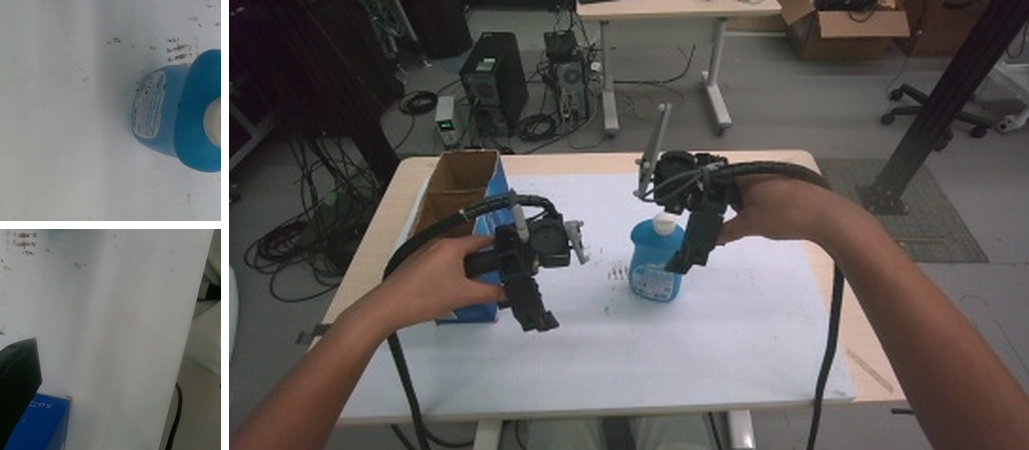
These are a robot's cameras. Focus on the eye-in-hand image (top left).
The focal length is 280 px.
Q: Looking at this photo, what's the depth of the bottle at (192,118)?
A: 17.4 centimetres
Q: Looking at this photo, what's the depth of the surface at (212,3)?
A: 34.8 centimetres
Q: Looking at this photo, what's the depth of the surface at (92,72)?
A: 33.3 centimetres
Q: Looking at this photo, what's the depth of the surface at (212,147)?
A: 17.3 centimetres
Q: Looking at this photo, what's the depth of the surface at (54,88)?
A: 32.8 centimetres
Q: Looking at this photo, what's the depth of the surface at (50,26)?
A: 32.6 centimetres
